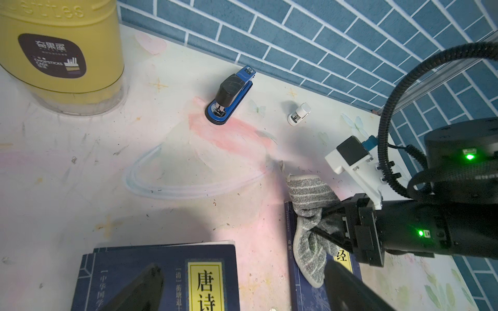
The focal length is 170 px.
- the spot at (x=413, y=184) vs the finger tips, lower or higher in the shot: higher
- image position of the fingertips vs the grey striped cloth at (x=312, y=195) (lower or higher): lower
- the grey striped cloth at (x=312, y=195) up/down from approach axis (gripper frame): 6.5 centimeters down
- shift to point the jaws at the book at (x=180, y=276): 5.3 centimeters to the left, 5.7 centimeters down
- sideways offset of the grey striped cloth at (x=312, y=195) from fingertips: 10.2 centimeters to the right
